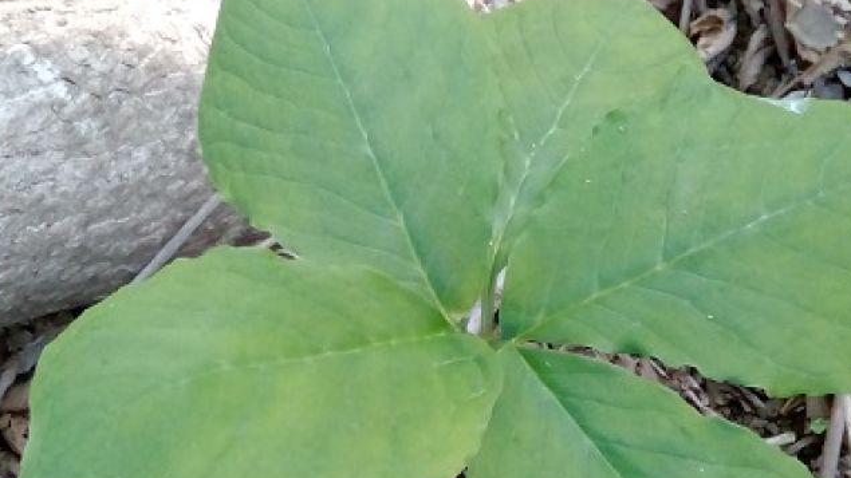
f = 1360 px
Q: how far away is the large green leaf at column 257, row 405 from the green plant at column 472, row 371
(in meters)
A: 0.066m
